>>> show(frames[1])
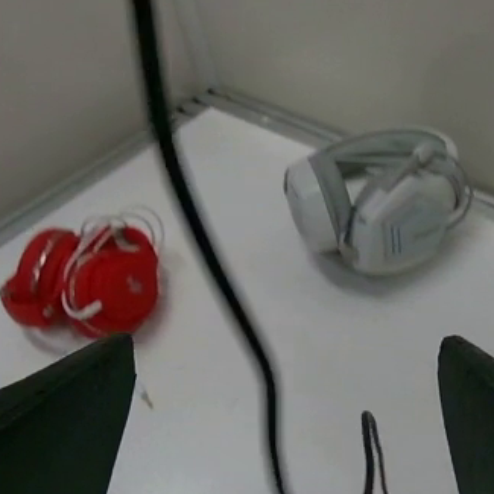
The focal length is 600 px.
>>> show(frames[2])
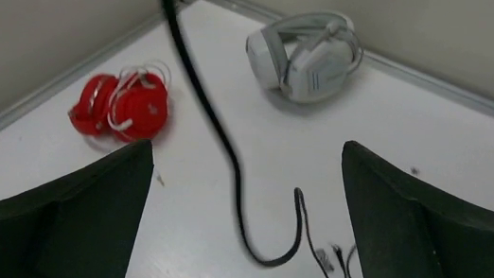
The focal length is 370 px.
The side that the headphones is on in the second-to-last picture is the right.
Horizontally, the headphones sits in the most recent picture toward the right.
